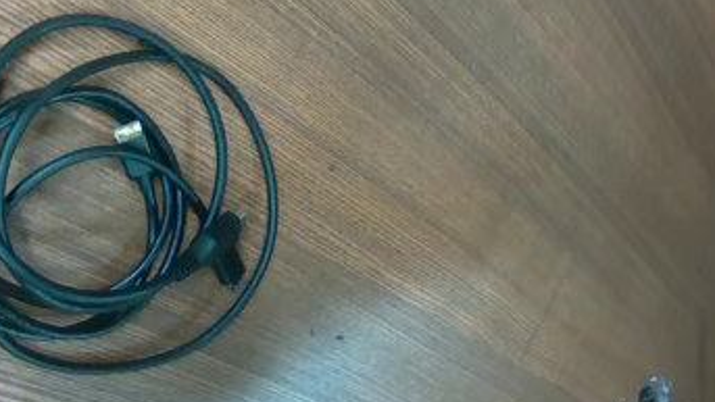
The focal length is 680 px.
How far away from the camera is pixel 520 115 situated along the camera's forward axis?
496mm

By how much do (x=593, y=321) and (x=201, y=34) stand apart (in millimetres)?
431

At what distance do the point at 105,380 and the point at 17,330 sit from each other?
0.06 metres

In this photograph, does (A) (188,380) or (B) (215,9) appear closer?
(B) (215,9)

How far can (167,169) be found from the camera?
32.3 centimetres

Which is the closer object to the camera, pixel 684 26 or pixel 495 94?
pixel 495 94

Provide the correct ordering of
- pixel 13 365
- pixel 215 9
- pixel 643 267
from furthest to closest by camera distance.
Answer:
pixel 643 267, pixel 215 9, pixel 13 365

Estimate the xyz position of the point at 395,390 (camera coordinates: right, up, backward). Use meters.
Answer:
(0.024, -0.129, -0.463)

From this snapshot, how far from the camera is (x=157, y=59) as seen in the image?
0.32 meters

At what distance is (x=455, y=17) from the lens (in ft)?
1.45

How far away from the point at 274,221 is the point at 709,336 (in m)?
0.58

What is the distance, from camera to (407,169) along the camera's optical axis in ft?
1.43

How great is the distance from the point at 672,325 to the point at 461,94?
15.30 inches

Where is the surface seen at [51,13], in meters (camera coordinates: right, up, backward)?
(-0.136, 0.083, -0.289)

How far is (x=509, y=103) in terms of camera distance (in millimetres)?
487

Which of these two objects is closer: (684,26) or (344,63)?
(344,63)

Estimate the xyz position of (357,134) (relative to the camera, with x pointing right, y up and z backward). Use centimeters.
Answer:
(-0.1, 4.0, -40.6)

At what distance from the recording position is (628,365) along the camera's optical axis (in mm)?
651

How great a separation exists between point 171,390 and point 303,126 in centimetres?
16.2

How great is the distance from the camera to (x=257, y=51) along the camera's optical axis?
1.168 feet

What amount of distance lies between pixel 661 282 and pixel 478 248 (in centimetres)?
26.9

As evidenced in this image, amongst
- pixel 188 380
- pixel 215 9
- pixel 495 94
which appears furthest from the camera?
pixel 495 94

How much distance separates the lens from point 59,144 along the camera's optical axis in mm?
301
